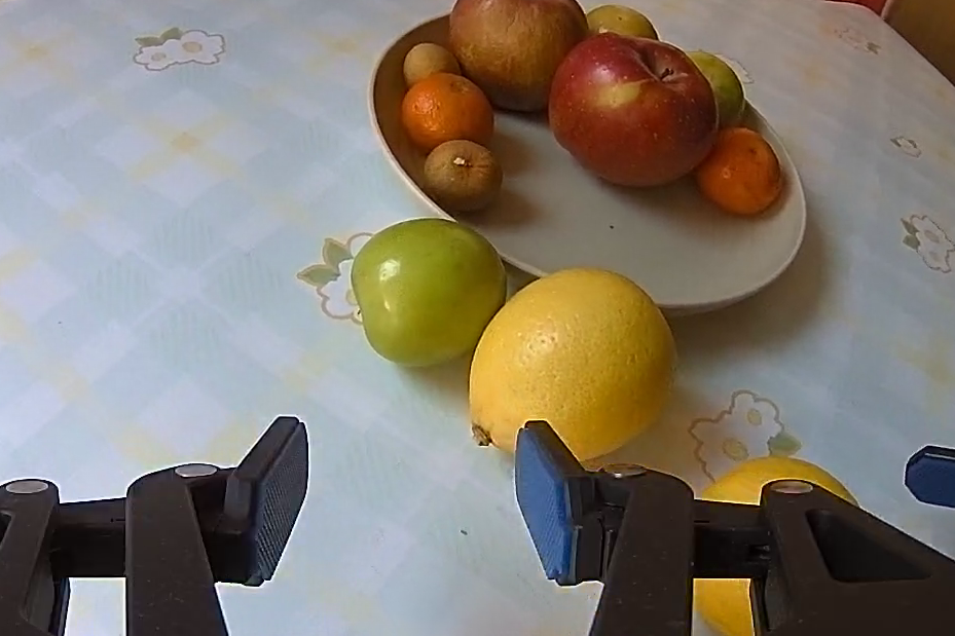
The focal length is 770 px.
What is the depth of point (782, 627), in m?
0.060
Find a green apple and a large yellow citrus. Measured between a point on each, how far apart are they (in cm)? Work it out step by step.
Green apple: pixel (429, 292), depth ≈ 22.4 cm
Large yellow citrus: pixel (573, 362), depth ≈ 20.2 cm
Gap across the image ≈ 4.2 cm
Depth gap = 22.4 − 20.2 = 2.2 cm
Total distance = √(gap across the image² + depth gap²) = √(4.2² + 2.2²) = 4.7 cm
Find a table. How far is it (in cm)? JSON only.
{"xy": [12, 197], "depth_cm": 27.1}
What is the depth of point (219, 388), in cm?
23.2
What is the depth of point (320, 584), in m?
0.195
